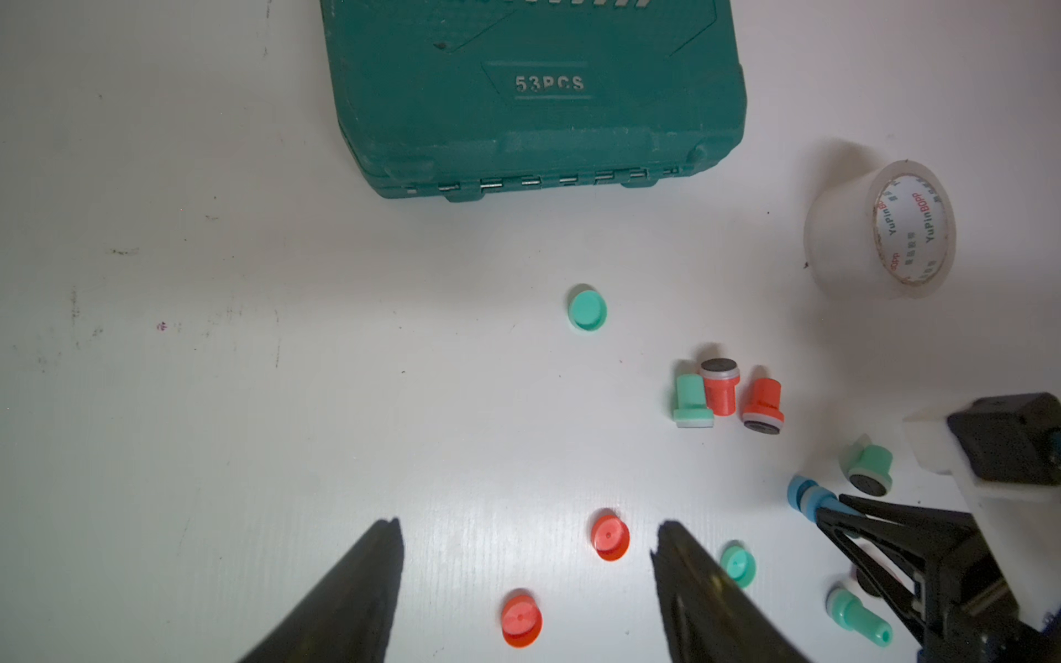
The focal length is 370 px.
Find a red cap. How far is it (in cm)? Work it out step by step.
Location: (521, 615)
Endpoints: (501, 620), (541, 620)
Span in the image = 541 − 501 = 40 px
Real span ≈ 2.7 cm
Depth = focal length × real span / span in the image = 370 × 2.7 / 40 = 25.0 cm
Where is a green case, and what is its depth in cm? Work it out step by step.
Location: (492, 95)
Endpoints: (335, 100), (746, 100)
Span in the image = 746 − 335 = 411 px
Real span ≈ 23.8 cm
Depth = focal length × real span / span in the image = 370 × 23.8 / 411 = 21.4 cm
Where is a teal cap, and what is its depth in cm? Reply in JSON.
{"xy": [587, 311], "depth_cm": 25.9}
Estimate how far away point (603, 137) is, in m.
0.212
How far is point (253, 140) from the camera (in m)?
0.215
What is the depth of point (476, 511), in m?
0.239
